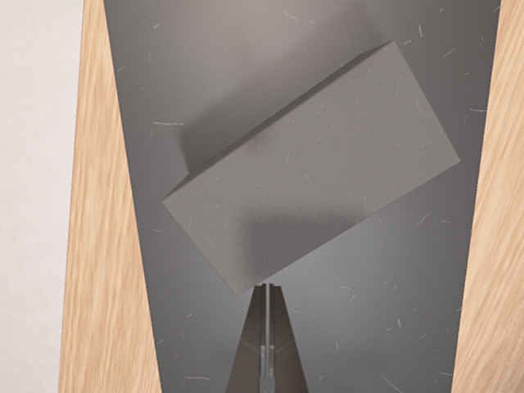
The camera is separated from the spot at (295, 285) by 12.4 in.
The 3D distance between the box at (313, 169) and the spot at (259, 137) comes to 1.4 in.
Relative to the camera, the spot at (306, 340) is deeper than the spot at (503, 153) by 2.0 in.
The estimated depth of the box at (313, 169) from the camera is 8.1 in.
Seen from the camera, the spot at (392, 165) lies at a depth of 8.1 in.
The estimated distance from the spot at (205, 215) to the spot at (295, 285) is 5.3 in.
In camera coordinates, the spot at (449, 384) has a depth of 13.4 in.
